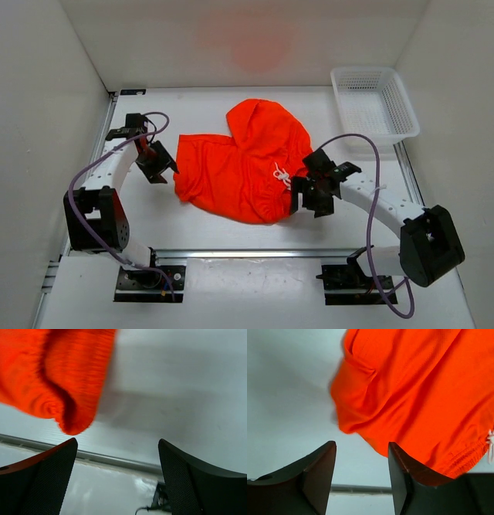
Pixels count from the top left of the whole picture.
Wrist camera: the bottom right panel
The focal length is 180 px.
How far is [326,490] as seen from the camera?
11.9cm

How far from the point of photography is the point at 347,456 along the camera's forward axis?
30.7 centimetres

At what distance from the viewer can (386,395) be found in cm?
22.9

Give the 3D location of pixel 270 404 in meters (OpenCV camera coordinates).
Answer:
(-0.114, -0.019, 0.200)

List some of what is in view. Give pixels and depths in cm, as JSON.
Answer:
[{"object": "shorts", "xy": [425, 382], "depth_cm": 24.4}]

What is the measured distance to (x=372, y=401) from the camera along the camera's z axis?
0.761ft

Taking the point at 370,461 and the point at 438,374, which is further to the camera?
the point at 370,461

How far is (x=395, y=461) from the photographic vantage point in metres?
0.10

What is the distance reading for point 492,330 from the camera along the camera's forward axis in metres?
0.22

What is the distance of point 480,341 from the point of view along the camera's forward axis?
228mm

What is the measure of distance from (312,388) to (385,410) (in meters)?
0.10

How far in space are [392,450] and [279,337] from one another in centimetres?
14.2

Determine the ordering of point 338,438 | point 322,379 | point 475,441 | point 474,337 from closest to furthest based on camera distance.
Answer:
point 322,379 < point 474,337 < point 338,438 < point 475,441

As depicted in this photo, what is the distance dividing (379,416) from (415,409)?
6.1 cm

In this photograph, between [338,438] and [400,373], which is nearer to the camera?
[400,373]

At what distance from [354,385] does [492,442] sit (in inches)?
14.05

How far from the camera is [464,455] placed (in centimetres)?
40.8

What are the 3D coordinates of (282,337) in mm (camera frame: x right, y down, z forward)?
(-80, -76, 161)
